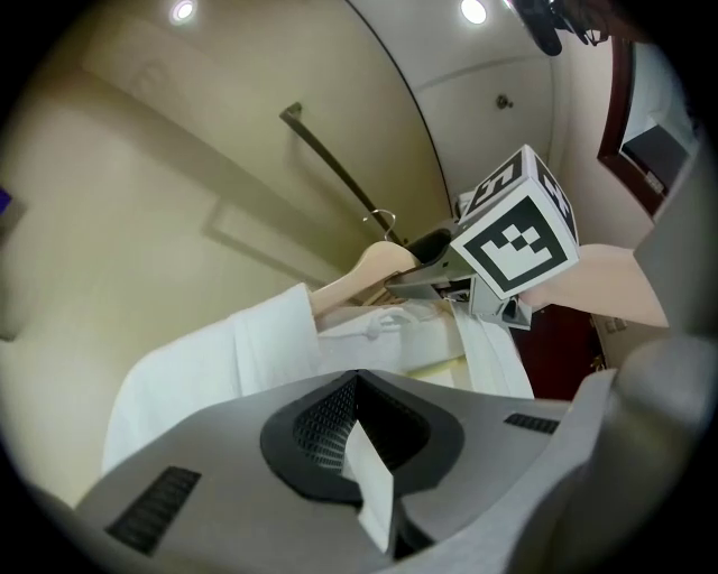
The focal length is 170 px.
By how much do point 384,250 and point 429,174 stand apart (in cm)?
58.6

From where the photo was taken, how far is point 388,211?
0.72 metres

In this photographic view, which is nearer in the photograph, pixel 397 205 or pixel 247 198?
pixel 247 198

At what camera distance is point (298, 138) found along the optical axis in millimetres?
404

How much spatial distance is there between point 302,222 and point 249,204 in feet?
0.79

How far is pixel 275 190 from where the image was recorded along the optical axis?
0.54 meters

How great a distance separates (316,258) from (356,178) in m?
0.34

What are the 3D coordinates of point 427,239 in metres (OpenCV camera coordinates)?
(0.092, -0.060, 0.212)

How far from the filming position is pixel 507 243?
0.08m

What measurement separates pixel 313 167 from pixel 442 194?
1.792 ft

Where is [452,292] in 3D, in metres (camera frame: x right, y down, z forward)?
(0.100, 0.008, 0.166)

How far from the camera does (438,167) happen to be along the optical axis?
0.54m

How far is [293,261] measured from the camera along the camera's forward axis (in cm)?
53.1

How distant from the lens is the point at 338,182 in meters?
0.56

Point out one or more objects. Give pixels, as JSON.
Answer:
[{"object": "bathrobe", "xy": [223, 360]}]

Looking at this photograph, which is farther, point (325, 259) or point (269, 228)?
point (325, 259)

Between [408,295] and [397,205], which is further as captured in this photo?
[397,205]

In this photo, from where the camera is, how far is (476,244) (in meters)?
0.10
